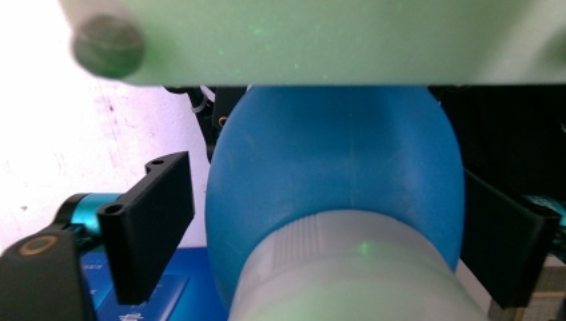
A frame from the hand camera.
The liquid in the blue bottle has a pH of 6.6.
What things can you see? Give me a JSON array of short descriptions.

["blue rounded bottle-like object", "white ribbed cap", "black gripper jaws with teal parts", "pale green piece across the top", "bright blue item at lower left", "pale surface with dark specks"]

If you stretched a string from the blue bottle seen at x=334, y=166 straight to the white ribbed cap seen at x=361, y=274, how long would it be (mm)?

25 mm

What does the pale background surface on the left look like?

It is a whitish surface with a few dark specks and marks.

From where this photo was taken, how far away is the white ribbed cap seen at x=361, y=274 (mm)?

46 mm

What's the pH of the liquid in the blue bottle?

pH 6.6

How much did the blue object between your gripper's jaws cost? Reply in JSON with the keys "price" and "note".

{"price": null, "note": "The photo can't show what it cost, so I can't tell."}

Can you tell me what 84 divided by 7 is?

84 divided by 7 is 12.

